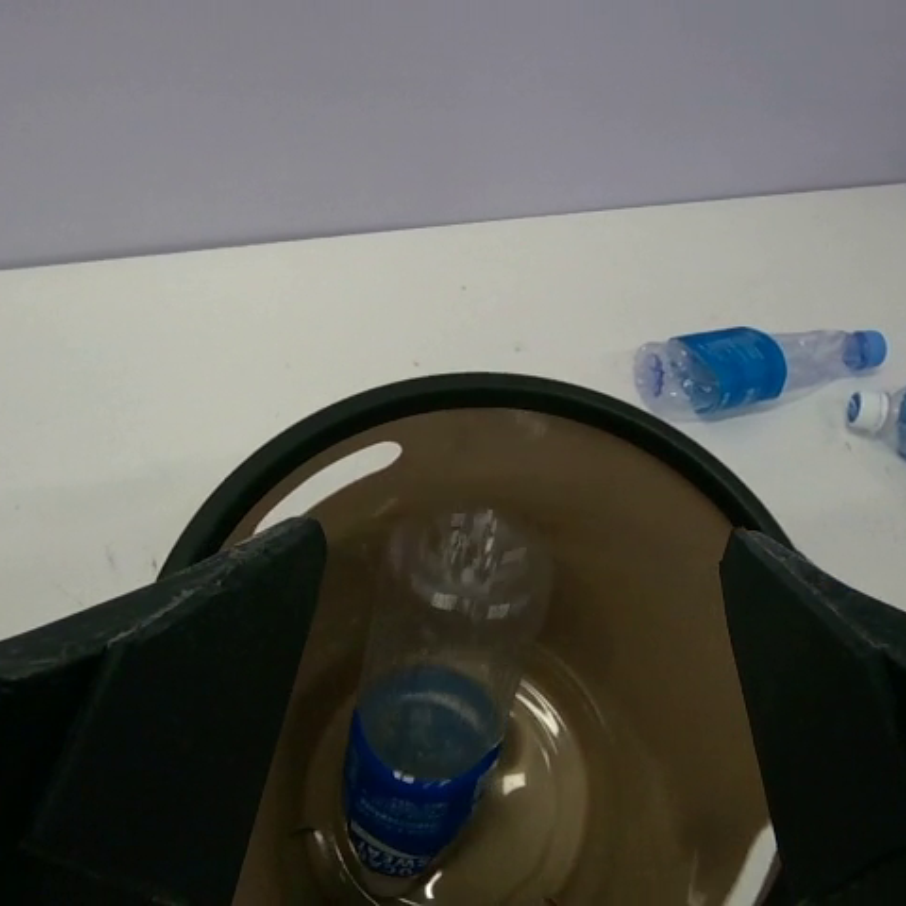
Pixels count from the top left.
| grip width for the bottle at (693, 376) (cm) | 5.7 |
